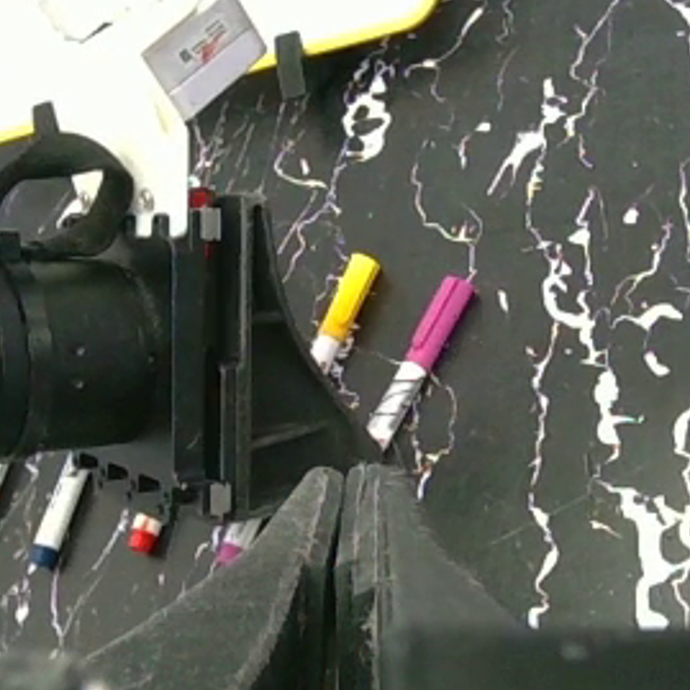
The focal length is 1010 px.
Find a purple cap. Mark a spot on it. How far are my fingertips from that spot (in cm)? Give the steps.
Where the fingertips would meet: at (346, 485), depth ≈ 14.9 cm
Purple cap: at (455, 296), depth ≈ 39.6 cm
Ahead = object depth - fingertip depth = 39.6 - 14.9 = 24.7 cm
Right of the fingertips ≈ 2.9 cm
Down from the fingertips ≈ -4.6 cm
Straight-line distance = √(ahead² + right² + down²) = √(24.7² + 2.9² + (-4.6)²) = 25.3 cm
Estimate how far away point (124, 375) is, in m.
0.28
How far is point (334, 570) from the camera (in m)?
0.10
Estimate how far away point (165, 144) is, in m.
0.28
